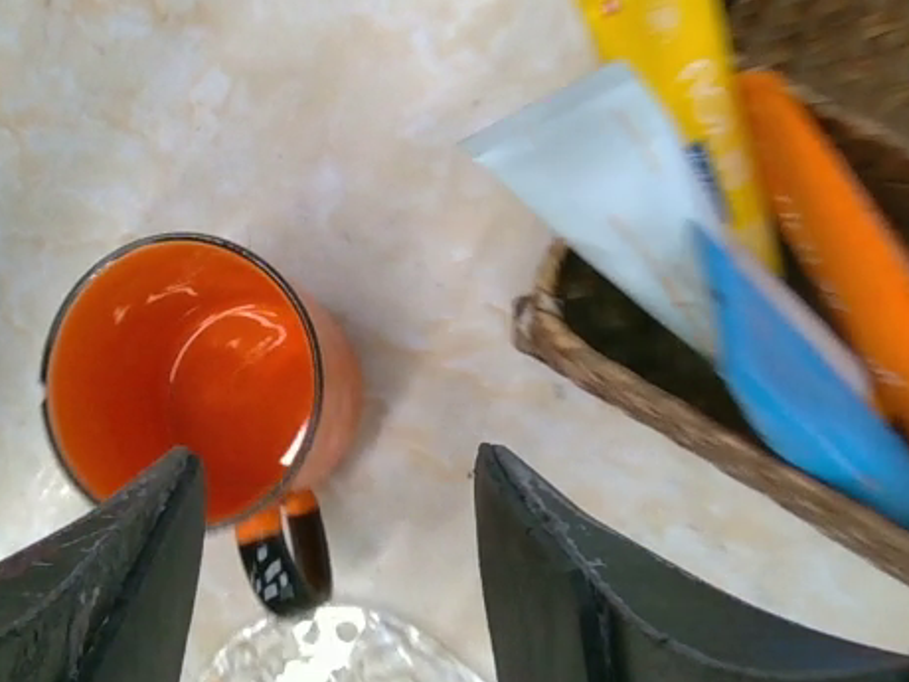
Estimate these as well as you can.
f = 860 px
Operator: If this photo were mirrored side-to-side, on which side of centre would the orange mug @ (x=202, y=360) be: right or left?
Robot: right
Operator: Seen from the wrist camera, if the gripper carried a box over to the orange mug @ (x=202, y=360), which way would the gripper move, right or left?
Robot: left
